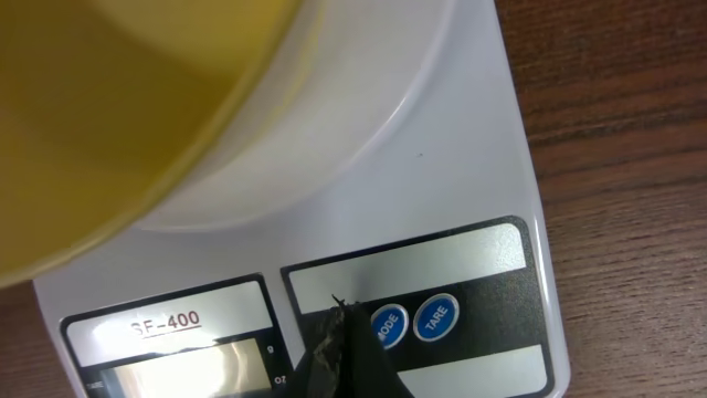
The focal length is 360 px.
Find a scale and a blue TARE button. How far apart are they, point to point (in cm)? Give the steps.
Scale: at (182, 313), depth ≈ 10.7 cm
Blue TARE button: at (438, 313), depth ≈ 10.2 cm
Gap in the image plane ≈ 7.5 cm
Depth gap = 10.7 - 10.2 = 0.5 cm
Total distance = √(gap in the image plane² + depth gap²) = √(7.5² + 0.5²) = 7.5 cm
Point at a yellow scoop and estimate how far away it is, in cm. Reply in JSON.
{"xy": [130, 72], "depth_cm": 8.6}
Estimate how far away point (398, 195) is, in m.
0.097
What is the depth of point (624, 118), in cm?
11.2
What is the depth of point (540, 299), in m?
0.099
